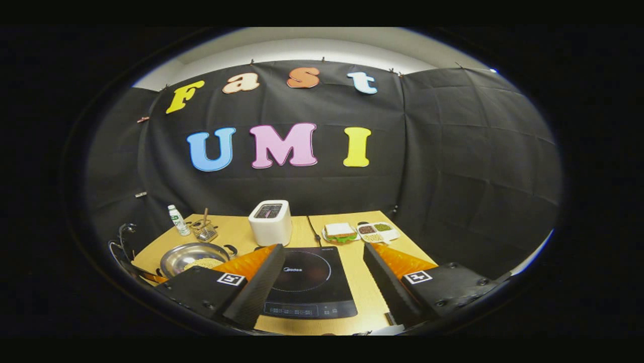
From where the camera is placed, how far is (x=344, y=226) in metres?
0.575

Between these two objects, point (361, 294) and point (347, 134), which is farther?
point (347, 134)

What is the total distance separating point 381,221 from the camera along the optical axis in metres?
0.694

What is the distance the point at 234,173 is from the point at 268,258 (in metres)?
0.793

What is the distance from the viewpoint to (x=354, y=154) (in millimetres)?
805

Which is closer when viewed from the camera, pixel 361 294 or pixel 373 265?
pixel 373 265

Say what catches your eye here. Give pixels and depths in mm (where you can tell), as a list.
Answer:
- small divided dish (378, 231): 576 mm
- pot (194, 254)
- sandwich plate (339, 232): 535 mm
- cooktop (306, 282): 301 mm

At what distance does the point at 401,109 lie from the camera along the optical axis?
73.6 centimetres

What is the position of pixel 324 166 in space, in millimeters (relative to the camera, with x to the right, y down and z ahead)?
(12, -163, 804)

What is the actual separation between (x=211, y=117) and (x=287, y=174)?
25.82 inches

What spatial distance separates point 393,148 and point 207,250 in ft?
3.605

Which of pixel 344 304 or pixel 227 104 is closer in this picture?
pixel 344 304

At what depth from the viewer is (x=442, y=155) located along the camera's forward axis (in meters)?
0.610

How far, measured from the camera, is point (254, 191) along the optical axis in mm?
794

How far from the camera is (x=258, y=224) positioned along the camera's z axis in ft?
1.477

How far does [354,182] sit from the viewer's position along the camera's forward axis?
0.864 m

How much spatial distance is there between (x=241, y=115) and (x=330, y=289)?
0.934 m

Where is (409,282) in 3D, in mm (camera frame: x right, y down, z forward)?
(50, 57, 59)
